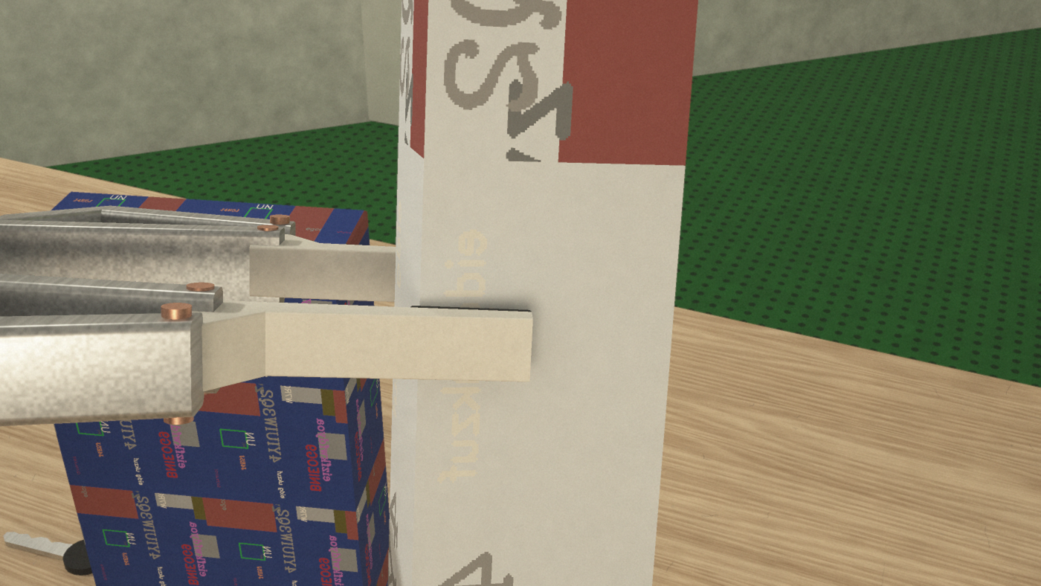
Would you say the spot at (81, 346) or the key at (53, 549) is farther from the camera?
The key at (53, 549).

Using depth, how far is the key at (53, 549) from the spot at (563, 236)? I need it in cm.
38.1cm.

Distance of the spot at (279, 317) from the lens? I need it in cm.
18.5cm.

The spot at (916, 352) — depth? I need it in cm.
208.8cm.

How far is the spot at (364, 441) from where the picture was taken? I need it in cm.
38.8cm.

